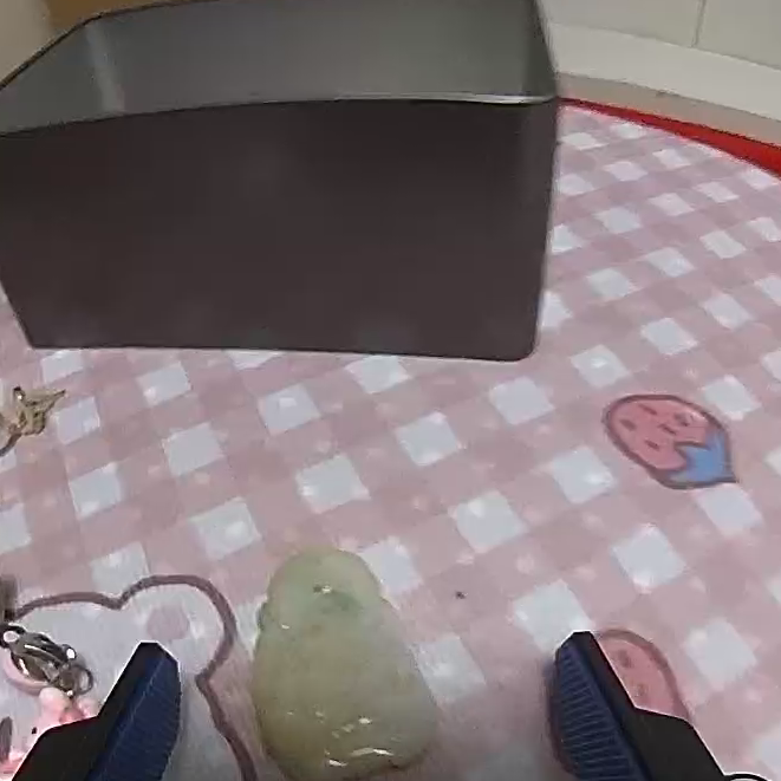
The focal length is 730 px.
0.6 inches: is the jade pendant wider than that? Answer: yes
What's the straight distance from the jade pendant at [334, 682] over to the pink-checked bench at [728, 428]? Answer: 4.3 inches
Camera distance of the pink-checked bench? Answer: 6.2 inches
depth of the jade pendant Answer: 4.9 inches
